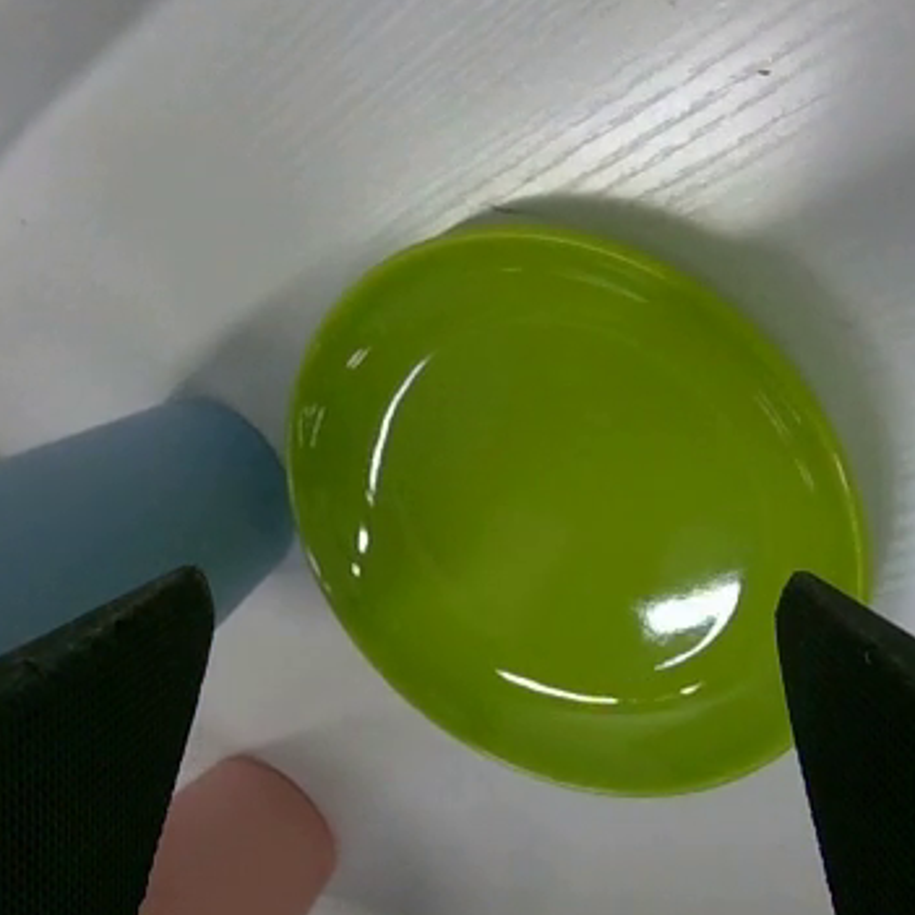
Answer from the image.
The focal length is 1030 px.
After mirroring the image top-to-bottom, is the pink cup at pixel (243, 858) on the right or left side? left
Moving sideways at a steady speed, the pink cup at pixel (243, 858) would exit the picture quickest by heading which way, left or right? left
